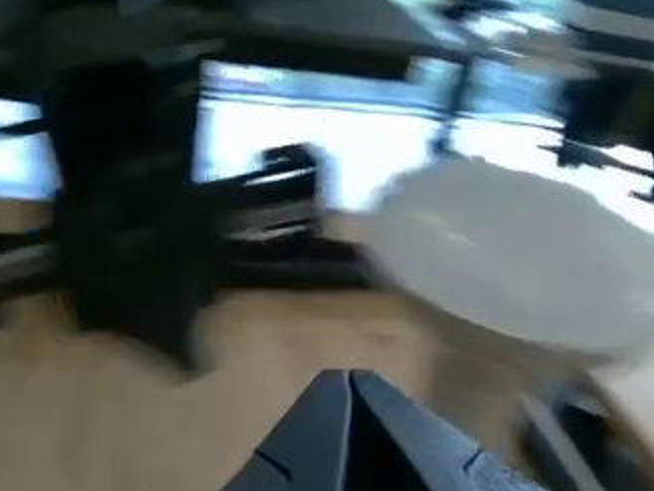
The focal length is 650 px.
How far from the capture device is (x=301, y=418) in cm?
8.2

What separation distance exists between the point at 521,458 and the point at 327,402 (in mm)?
501

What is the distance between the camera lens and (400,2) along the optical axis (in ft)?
3.731

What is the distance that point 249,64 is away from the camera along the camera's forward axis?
88.1 cm

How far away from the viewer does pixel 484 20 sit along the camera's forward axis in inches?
87.60

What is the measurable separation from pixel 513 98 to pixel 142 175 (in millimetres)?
3273

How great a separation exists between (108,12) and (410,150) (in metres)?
2.767

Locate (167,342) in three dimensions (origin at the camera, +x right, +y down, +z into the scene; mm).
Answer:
(-53, 33, 212)

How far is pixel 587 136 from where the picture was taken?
2.620 meters

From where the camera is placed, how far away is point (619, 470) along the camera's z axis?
590 millimetres

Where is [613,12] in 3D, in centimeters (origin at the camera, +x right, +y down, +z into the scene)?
(85.3, -69.3, 202.0)

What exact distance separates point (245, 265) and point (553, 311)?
550mm

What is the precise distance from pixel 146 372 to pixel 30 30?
342 millimetres

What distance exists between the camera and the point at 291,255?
2.370ft

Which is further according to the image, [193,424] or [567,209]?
[193,424]

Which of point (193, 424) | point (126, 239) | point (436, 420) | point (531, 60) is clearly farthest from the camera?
point (531, 60)

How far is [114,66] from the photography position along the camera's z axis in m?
0.238

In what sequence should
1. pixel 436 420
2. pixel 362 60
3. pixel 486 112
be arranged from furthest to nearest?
pixel 486 112, pixel 362 60, pixel 436 420

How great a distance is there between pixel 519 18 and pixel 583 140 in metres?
0.690

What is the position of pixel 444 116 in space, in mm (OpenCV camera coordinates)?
(443, -489, 2524)

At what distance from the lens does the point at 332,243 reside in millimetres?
758

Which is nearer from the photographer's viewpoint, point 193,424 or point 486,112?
point 193,424

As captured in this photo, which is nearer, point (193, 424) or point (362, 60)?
point (193, 424)
